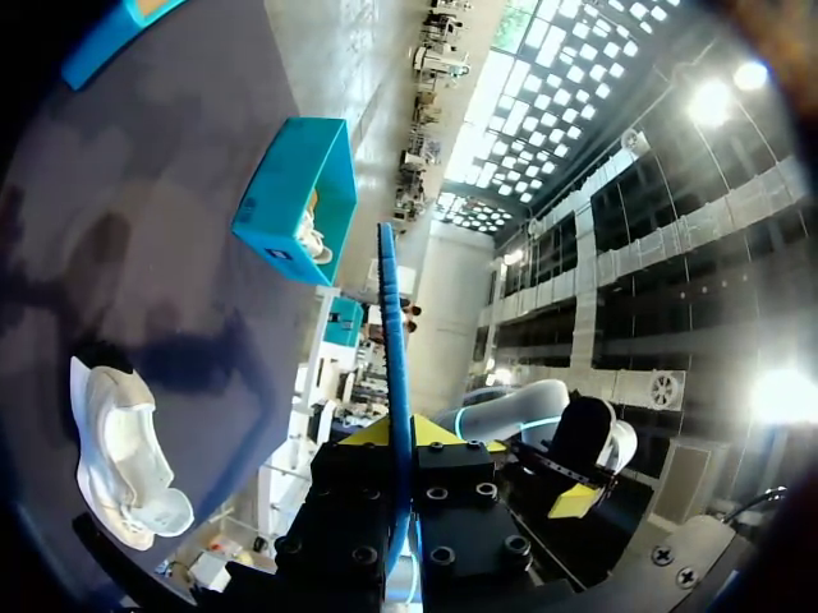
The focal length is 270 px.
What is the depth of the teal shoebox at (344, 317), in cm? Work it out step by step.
True size ≈ 27.6 cm
Edge pixels: (339, 343), (349, 300)
Size in the image = sqrt((349 - 339)^2 + (343 - 300)^2) = 44 px
Depth = focal length * true size / size in the image = 270 * 27.6 / 44 = 169.4 cm
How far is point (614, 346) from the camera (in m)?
4.578
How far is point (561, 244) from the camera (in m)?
6.642
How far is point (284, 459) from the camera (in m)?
2.774
